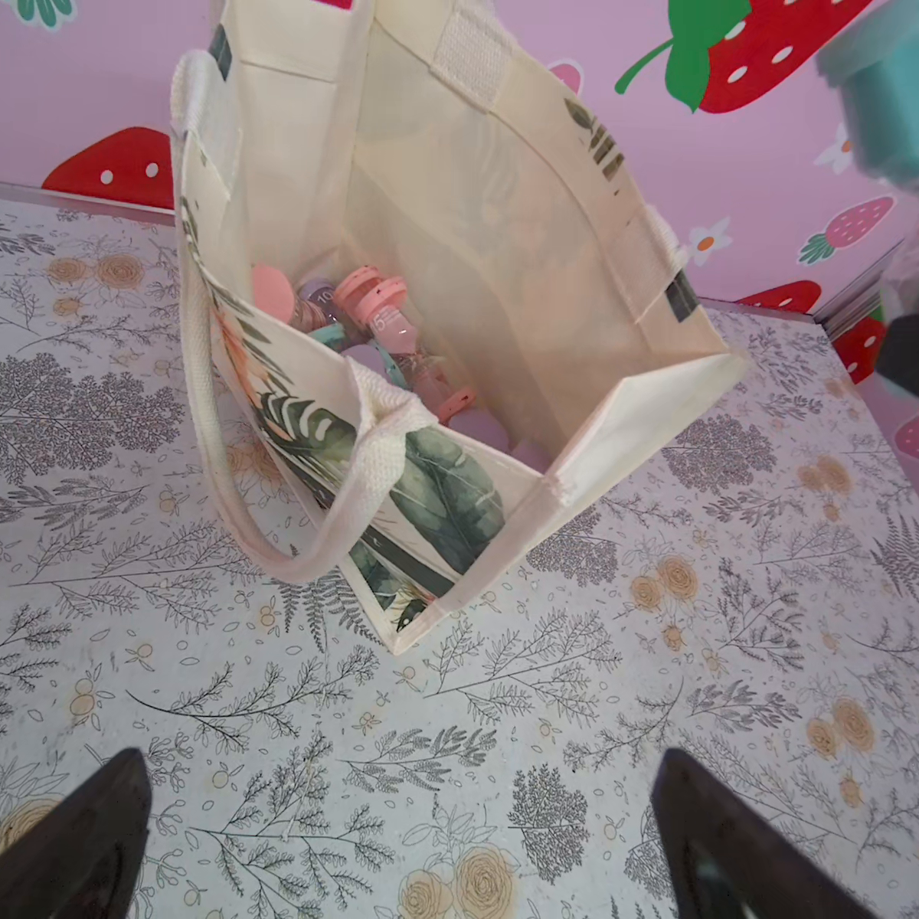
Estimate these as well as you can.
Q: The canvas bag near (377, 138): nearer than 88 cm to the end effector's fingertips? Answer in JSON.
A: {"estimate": true}
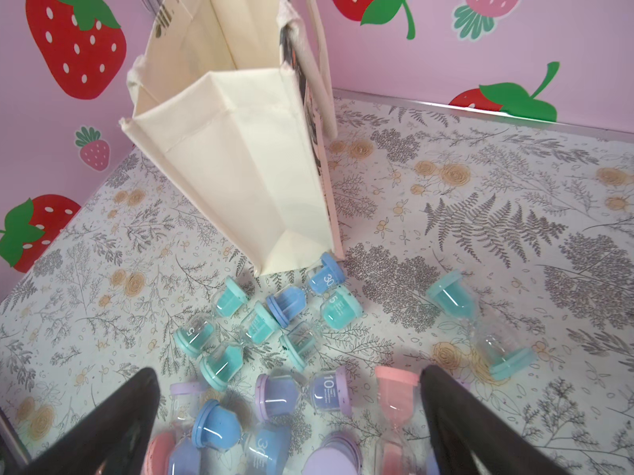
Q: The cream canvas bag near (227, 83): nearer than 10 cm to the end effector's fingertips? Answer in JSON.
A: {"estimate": false}
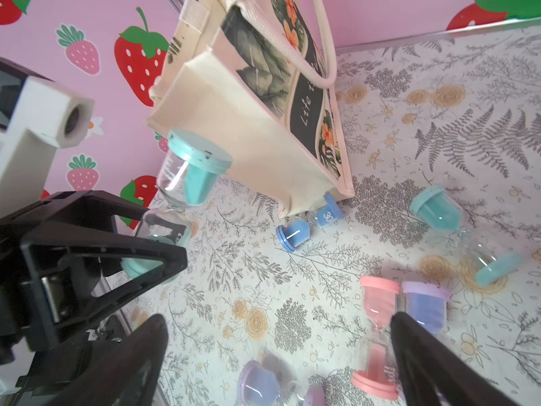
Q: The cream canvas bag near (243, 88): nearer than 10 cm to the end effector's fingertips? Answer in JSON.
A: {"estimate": false}
